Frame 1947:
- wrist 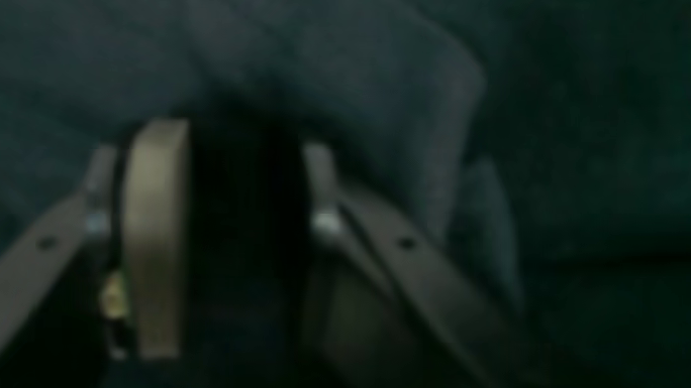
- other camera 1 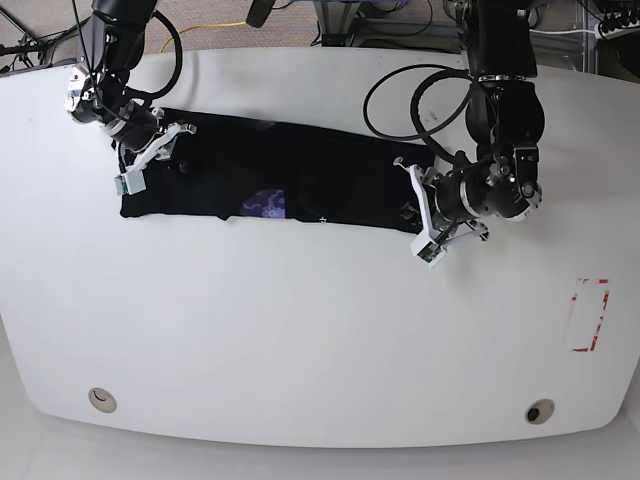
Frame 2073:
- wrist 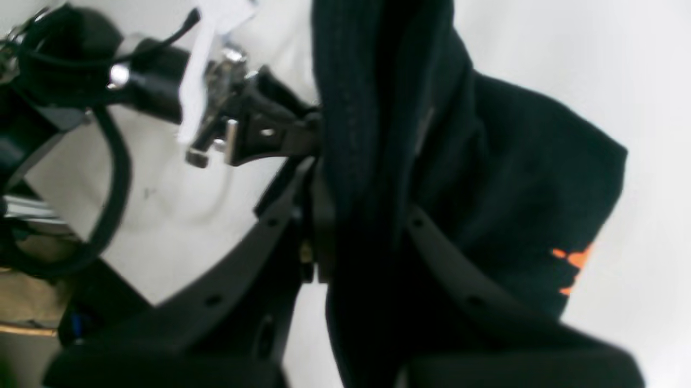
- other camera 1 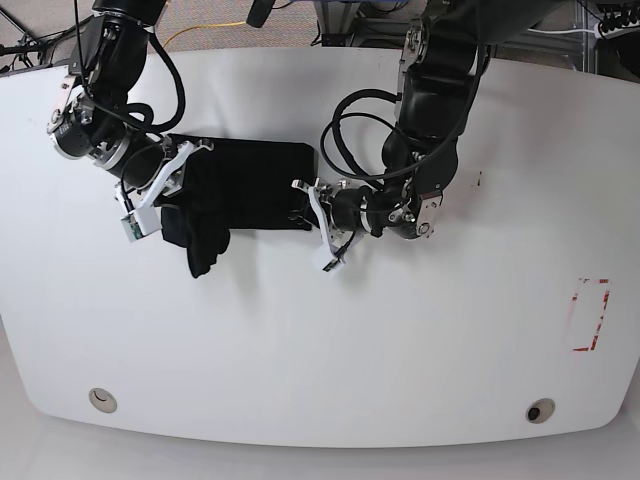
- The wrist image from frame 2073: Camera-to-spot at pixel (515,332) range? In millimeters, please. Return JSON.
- {"value_mm": 50}
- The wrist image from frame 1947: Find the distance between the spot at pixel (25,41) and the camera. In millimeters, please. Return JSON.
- {"value_mm": 123}
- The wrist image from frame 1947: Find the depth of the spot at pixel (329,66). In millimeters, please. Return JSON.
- {"value_mm": 113}
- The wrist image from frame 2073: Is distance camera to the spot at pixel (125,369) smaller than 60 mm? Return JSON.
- {"value": true}
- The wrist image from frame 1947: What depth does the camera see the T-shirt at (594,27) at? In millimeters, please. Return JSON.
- {"value_mm": 110}
